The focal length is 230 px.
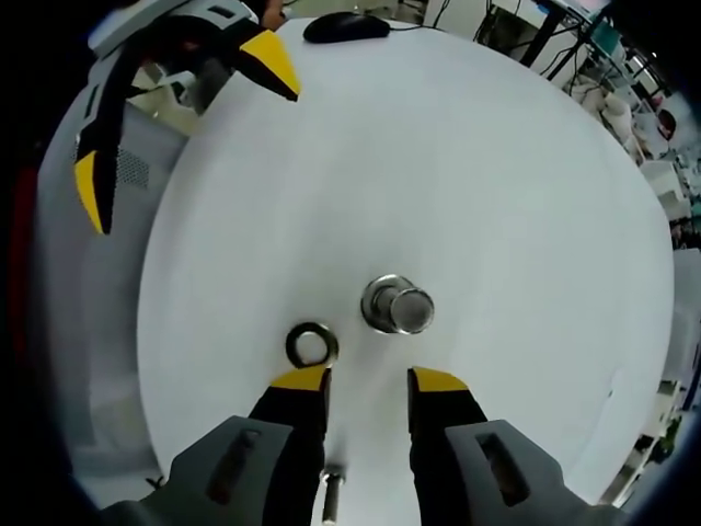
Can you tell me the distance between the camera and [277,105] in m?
0.174

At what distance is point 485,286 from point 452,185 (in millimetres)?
81

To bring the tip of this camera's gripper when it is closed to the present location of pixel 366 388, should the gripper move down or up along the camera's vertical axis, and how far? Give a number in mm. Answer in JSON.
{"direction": "down", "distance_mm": 23}

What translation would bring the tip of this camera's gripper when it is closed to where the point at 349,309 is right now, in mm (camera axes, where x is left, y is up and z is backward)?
(10, 33, -26)

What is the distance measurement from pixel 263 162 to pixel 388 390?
19.9cm

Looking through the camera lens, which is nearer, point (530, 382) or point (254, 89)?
point (530, 382)

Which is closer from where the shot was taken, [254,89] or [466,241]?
[466,241]

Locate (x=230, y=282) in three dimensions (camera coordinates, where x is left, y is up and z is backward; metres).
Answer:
(0.095, -0.012, -0.154)

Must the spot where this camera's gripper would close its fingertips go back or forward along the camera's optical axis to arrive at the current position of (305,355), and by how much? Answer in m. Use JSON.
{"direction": "forward", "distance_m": 0.022}

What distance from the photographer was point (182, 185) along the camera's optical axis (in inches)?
6.50

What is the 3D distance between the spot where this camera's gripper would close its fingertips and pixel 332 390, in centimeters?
3.8

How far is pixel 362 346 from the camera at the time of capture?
148mm

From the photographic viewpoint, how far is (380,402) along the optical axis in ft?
0.470

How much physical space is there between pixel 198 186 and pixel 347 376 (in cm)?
20.1

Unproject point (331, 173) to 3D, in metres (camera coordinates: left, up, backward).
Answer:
(0.020, 0.069, -0.163)

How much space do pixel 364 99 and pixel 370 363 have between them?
0.220 m

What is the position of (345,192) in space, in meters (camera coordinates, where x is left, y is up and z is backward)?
(0.009, 0.053, -0.161)

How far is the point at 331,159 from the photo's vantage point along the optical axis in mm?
165

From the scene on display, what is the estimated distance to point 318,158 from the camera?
16.5 cm

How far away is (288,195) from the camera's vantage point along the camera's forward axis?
6.36 inches

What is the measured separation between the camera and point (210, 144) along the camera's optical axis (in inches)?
6.70

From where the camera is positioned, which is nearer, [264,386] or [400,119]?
[264,386]

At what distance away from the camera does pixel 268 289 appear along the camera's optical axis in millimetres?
153

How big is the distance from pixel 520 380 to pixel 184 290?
0.292m

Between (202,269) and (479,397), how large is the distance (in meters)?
0.241
